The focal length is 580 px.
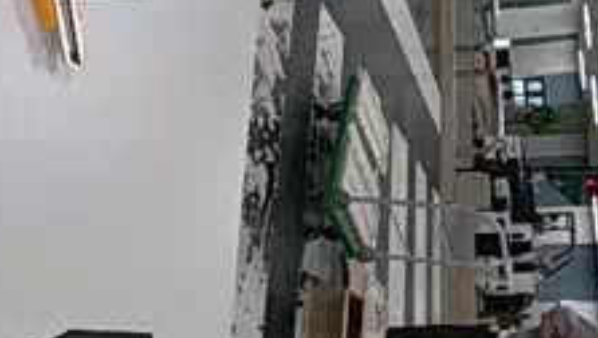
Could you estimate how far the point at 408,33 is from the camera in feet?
18.270

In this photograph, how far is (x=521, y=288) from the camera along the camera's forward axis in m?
9.592

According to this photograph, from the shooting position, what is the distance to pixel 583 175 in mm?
6371

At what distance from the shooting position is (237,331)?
2.167 meters

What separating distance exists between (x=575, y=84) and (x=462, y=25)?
435.7cm

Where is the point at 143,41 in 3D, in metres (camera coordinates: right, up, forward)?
(-0.131, 0.110, 0.515)

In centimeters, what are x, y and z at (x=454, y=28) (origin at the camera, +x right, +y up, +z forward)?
(207.7, 188.2, 755.6)

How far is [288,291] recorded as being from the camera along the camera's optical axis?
102.92 inches

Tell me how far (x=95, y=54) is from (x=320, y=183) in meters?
2.639

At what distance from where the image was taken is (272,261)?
247.1cm

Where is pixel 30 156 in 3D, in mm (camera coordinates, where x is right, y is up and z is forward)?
(-172, 8, 399)

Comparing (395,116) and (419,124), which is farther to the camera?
(419,124)

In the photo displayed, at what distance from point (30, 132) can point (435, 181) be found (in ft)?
20.969

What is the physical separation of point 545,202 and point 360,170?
30.772 ft

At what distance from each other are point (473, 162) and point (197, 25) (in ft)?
23.303

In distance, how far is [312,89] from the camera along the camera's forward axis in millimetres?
3036

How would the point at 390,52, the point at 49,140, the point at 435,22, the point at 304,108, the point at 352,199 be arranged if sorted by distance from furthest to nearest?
the point at 435,22 → the point at 390,52 → the point at 304,108 → the point at 352,199 → the point at 49,140

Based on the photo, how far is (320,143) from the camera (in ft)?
10.211

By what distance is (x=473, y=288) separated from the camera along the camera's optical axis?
697.8 cm

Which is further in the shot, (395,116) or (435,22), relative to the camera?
(435,22)

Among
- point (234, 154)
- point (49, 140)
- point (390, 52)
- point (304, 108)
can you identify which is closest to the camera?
point (49, 140)

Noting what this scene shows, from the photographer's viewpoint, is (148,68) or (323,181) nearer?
(148,68)

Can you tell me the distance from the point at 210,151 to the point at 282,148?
2042 millimetres
